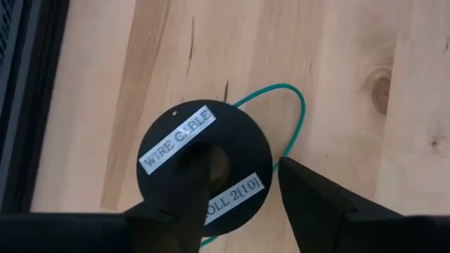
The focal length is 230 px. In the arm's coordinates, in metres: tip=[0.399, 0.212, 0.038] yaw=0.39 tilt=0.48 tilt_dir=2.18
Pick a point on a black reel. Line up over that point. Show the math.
Black reel: pixel (242, 137)
Going straight down, the gripper lands at: (247, 168)
Gap right in the image ≈ -0.002 m
Gap up in the image ≈ 0.015 m
Image right, in the arm's axes = (cos(yaw), sin(yaw)) = (cos(0.39), sin(0.39)) = (0.925, 0.380)
Image up, in the arm's axes = (-sin(yaw), cos(yaw)) = (-0.380, 0.925)
Move = gap right × image right + gap up × image up = -0.002 × (0.925, 0.380) + 0.015 × (-0.380, 0.925) = (-0.008, 0.013) m
Target = tip + move = (0.399, 0.212) + (-0.008, 0.013) = (0.391, 0.225) m
Distance to move = √((-0.008)² + 0.013²) = 0.015 m
Lined up before moving (within 0.02 m)? 0.015 < 0.02, so yes
